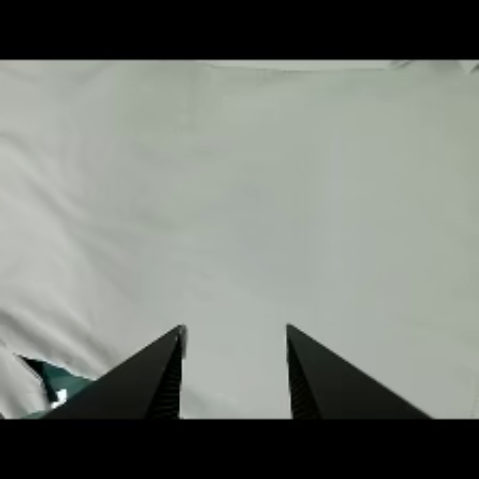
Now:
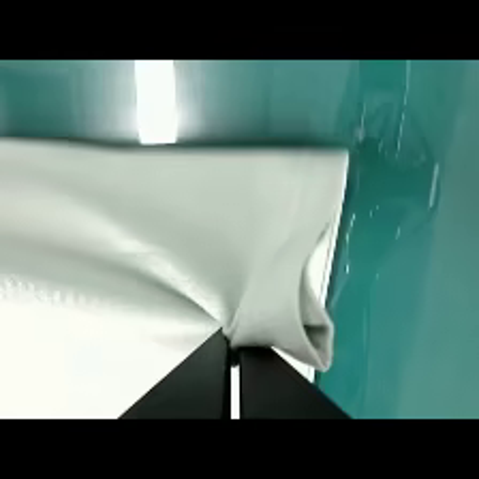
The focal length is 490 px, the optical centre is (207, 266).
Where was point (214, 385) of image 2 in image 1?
on the gripper
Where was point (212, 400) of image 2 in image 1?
on the gripper
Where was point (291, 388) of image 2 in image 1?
on the gripper
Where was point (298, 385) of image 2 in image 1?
on the gripper
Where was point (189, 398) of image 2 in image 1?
on the gripper
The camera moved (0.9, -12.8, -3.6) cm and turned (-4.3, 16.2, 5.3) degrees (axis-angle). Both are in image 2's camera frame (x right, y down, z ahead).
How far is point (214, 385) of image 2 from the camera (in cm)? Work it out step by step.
In image 1: it moves with the camera, so can't triangulate
Depth ≈ 12.2 cm
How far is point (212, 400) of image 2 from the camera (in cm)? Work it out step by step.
In image 1: it moves with the camera, so can't triangulate
Depth ≈ 11.3 cm
